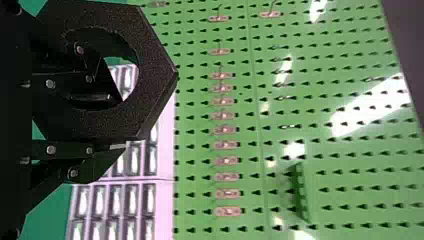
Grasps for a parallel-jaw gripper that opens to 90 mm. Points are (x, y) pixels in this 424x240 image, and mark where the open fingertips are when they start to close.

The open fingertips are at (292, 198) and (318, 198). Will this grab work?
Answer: Yes

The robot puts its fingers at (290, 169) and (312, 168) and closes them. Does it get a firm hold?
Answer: No

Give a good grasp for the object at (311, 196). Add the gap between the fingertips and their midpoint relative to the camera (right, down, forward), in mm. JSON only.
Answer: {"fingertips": [[291, 190], [317, 192]], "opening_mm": 70, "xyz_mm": [258, 197, 608]}

